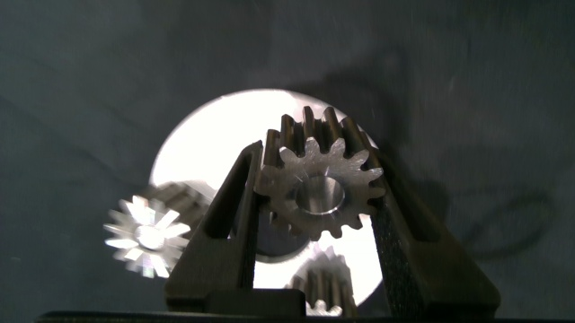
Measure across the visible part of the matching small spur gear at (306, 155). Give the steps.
Real span ≈ 4.3 cm
Opposite edges: (287, 115), (341, 225)
Span in pixels = √((341 - 287)² + (225 - 115)²) = 123 px
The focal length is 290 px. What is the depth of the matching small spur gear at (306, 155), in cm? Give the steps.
Depth = focal length × real span / span in pixels = 290 × 4.3 / 123 = 10.1 cm
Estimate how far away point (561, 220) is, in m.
0.151
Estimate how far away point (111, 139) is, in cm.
16.9
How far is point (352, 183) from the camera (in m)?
0.093
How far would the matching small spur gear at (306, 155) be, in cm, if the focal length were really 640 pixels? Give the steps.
Depth = focal length × real span / span in pixels = 640 × 4.3 / 123 = 22.4 cm
